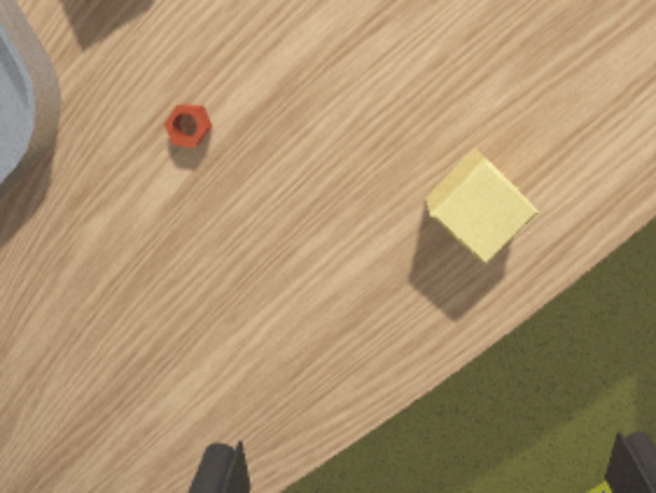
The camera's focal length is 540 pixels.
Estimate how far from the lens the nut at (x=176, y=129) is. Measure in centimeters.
It's about 21.2 cm away.
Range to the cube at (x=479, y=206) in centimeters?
Approximately 18.6 cm.
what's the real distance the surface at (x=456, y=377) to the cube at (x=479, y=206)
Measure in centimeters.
Best guess: 115.2 cm.
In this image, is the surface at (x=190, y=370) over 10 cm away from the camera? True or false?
True
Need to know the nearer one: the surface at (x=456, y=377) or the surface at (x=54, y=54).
The surface at (x=54, y=54) is closer.
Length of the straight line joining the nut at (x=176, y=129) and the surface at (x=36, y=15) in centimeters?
Roughly 9.1 cm in a straight line.
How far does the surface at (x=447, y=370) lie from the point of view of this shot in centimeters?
That's 24.1 cm.
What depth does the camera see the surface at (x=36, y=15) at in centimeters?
20.6 cm, roughly.
